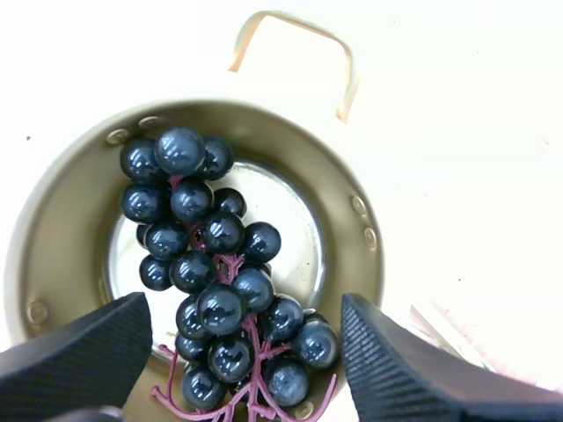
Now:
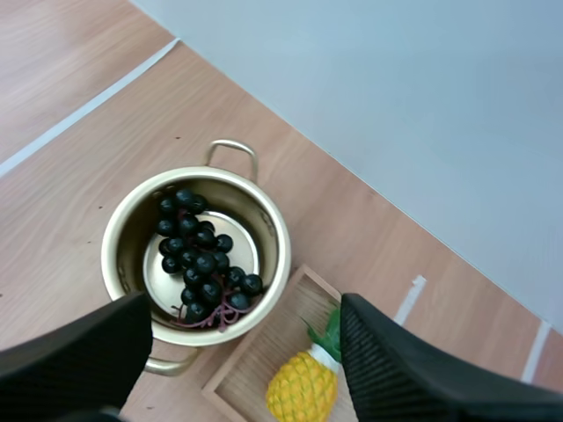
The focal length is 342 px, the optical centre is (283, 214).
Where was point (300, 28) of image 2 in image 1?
out of view
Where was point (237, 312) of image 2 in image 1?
[282, 419]
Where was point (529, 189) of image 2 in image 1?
out of view
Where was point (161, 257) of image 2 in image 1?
[141, 252]
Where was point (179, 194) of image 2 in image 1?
[168, 141]
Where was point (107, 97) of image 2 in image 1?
out of view
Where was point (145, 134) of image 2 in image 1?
out of view
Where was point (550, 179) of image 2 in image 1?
out of view
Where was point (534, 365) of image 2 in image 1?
out of view
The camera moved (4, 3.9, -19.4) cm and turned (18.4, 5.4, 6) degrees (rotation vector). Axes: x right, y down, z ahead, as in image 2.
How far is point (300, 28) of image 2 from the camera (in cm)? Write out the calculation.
Match in image 1: out of view, so can't triangulate
Depth ≈ 33.4 cm
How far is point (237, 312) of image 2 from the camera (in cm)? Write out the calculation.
Match in image 1: (282, 419)
Lens distortion: small
Without the rotation = (282, 419) rotated by (-18.4, -5.4, -6) degrees = (279, 613)
Shift in y = 613 − 312 = 301 px
Pixels from centre = 613 − 214 = 399 px
Depth = (focal length × move down − pixels from centre × move ahead) / shift = (342 × 3.9 − 399 × (-19.4)) / 301 = (1333.8 − (-7740.6)) / 301 = 9074.4 / 301 = 30.1 cm
